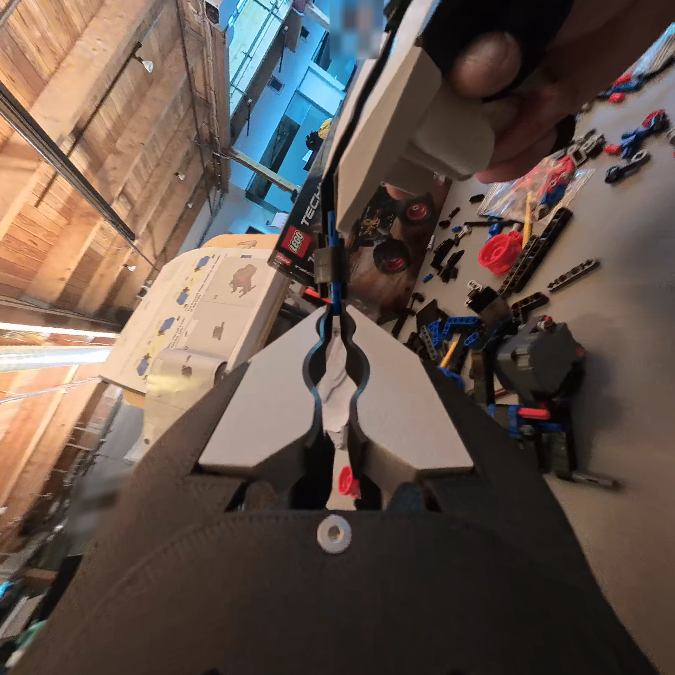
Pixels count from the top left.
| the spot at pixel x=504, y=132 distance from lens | 5.7 inches |
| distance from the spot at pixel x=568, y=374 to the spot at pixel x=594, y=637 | 6.7 inches |
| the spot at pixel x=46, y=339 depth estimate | 143.4 inches |
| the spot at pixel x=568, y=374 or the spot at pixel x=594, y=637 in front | The spot at pixel x=594, y=637 |
